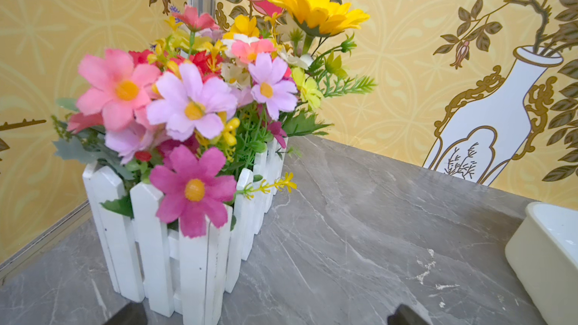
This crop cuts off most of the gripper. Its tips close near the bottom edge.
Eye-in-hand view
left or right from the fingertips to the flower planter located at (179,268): left
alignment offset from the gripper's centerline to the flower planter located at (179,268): left 6 centimetres, down 5 centimetres
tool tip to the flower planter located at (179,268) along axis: 7 centimetres
